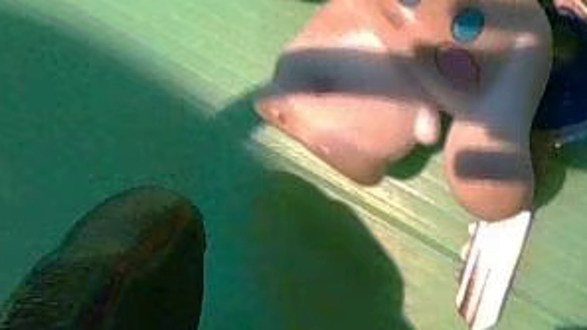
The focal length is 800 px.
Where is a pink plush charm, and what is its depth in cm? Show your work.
Position in the image: (404, 32)
Edges: (281, 56), (550, 56)
Size in pixels = 550 - 281 = 269 px
Physical size ~ 3.5 cm
Distance = focal length * physical size / size in pixels = 800 * 3.5 / 269 = 10.4 cm
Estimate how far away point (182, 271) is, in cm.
8.8
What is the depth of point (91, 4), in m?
0.128
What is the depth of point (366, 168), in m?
0.105
